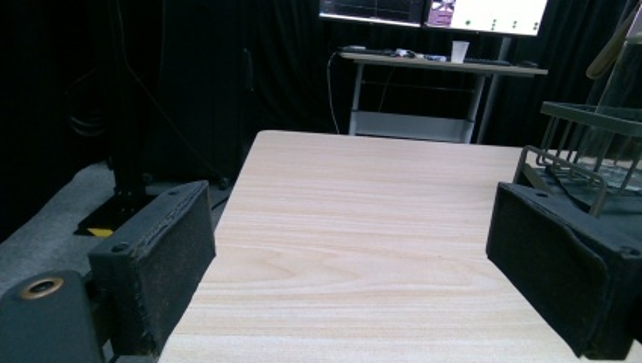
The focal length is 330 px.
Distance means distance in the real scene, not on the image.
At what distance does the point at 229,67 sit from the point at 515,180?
4.691 feet

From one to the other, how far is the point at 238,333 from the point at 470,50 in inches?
98.75

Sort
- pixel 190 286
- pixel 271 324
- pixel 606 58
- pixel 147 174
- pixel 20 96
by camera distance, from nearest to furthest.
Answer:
pixel 190 286 < pixel 271 324 < pixel 606 58 < pixel 20 96 < pixel 147 174

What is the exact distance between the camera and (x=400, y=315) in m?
0.183

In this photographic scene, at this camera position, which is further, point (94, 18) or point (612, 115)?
point (94, 18)

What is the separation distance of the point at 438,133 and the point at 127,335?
88.74 inches

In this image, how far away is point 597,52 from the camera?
83.04 inches

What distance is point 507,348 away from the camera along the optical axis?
167 millimetres

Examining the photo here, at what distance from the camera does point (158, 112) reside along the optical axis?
153.2 cm

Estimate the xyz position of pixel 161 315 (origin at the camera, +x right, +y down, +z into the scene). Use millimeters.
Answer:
(-33, 28, 67)

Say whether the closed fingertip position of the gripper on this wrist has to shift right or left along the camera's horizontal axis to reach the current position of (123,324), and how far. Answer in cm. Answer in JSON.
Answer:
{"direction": "left", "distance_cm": 4.7}

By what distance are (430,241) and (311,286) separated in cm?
11.1

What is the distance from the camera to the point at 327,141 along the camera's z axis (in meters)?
0.508

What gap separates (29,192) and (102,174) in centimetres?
60.5

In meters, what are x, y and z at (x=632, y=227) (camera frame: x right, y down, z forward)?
(0.259, 0.038, 0.272)

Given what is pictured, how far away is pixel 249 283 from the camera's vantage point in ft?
0.647

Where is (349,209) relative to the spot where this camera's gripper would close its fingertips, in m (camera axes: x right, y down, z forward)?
(0.016, 0.018, 0.185)

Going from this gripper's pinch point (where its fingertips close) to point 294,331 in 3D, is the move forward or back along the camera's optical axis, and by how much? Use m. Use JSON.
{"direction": "forward", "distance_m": 0.054}

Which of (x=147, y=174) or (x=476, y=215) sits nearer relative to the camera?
(x=476, y=215)

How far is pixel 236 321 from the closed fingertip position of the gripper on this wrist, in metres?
0.102

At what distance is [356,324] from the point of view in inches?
6.86

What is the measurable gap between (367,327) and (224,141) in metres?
1.570

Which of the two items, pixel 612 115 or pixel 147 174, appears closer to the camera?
pixel 612 115

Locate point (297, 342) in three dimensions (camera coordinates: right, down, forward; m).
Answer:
(-0.011, 0.079, 0.161)

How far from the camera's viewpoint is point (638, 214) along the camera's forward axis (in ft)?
0.938

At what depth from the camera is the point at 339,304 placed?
0.187 meters

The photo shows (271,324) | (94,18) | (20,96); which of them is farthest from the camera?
(94,18)
